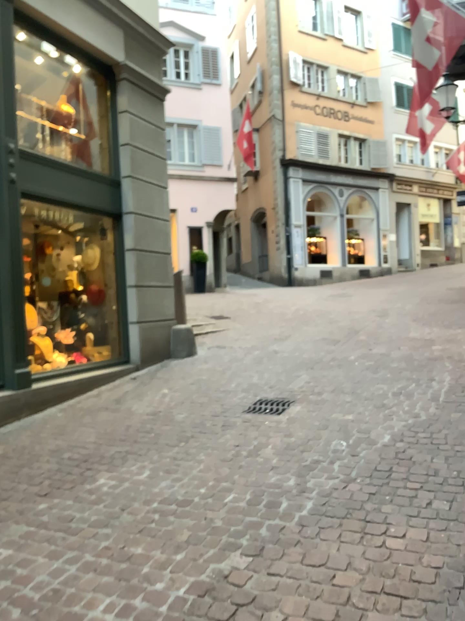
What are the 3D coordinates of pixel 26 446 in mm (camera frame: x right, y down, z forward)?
(-1605, 1116, 4090)

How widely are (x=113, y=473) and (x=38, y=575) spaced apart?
1115 mm

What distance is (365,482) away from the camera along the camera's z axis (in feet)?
9.70

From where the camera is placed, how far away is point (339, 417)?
4.18 metres

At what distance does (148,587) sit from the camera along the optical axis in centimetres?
217

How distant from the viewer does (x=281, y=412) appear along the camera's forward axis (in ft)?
14.6

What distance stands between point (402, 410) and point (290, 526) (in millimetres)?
1997

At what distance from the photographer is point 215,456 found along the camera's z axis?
3592 millimetres

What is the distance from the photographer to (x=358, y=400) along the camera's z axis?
457cm

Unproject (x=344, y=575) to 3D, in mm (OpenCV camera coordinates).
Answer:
(455, 1095, 2111)

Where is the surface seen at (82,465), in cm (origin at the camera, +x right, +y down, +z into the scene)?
(-103, 112, 360)

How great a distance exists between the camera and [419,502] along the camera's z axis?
266cm

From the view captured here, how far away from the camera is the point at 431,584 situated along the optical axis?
2008mm

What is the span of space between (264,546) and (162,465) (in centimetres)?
126

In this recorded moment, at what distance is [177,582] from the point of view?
2.18 meters
